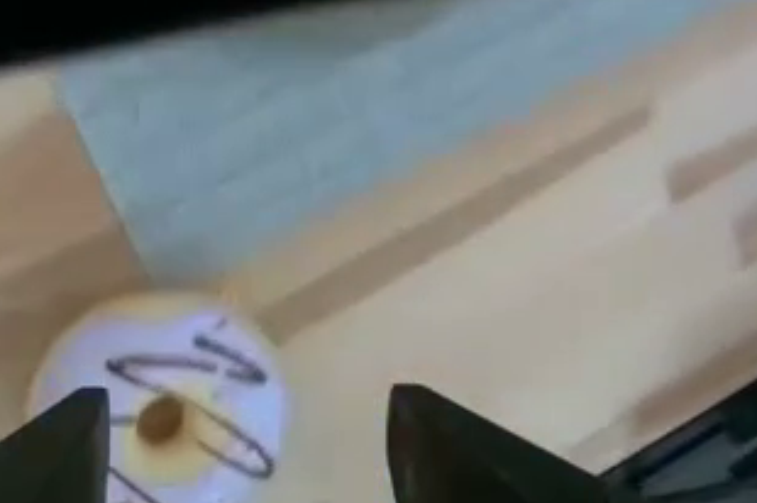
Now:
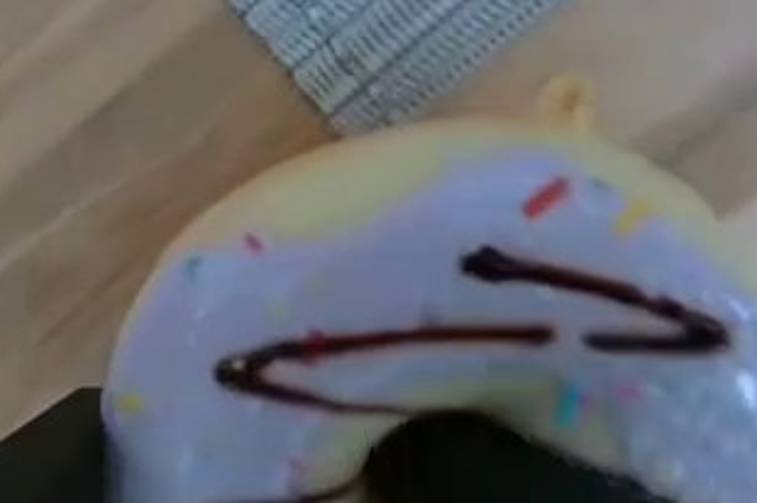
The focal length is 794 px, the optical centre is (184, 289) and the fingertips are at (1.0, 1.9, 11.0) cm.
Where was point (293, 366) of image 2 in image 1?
[134, 367]
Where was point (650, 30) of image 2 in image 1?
[266, 271]
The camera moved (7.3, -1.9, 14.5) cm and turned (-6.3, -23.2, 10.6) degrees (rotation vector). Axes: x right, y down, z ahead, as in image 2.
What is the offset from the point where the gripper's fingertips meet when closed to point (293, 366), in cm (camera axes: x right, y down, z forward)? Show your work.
In image 1: (134, 367)
Lens distortion: small
Without the rotation = (134, 367) rotated by (6.3, 23.2, -10.6) degrees = (473, 258)
Shift in x = 473 - 293 = 180 px
Pixels from centre = 473 - 184 = 289 px
Depth = (focal length · move right - pixels from centre · move ahead) / shift = (794 · 7.3 - 289 · 14.5) / 180 = (5796.2 - 4190.5) / 180 = 1605.7 / 180 = 8.9 cm
Right of the camera = (x - centre x) · depth / focal length = (293 - 184) · 8.9 / 794 = 1.2 cm
Down from the camera = (y - centre y) · depth / focal length = (366 - 289) · 8.9 / 794 = 0.9 cm
Offset = (right, down, depth) - fingertips = (1.2, 0.9, 8.9) - (1.0, 1.9, 11.0) = (0.2, -1.0, -2.1) cm
Between the fingers? maybe
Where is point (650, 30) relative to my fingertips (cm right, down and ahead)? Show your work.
In image 1: (266, 271)
Lens distortion: small
Without the rotation = (266, 271) rotated by (6.3, 23.2, -10.6) degrees = (612, 124)
Shift in y = 124 - 30 = 94 px
Pixels from centre = 124 - 289 = -165 px
Depth = (focal length · move down - pixels from centre · move ahead) / shift = (794 · (-1.9) - (-165) · 14.5) / 94 = (-1508.6 - (-2392.5)) / 94 = 883.9 / 94 = 9.4 cm
Right of the camera = (x - centre x) · depth / focal length = (650 - 184) · 9.4 / 794 = 5.5 cm
Down from the camera = (y - centre y) · depth / focal length = (30 - 289) · 9.4 / 794 = -3.1 cm
Offset = (right, down, depth) - fingertips = (5.5, -3.1, 9.4) - (1.0, 1.9, 11.0) = (4.5, -5.0, -1.6) cm
Between the fingers? no
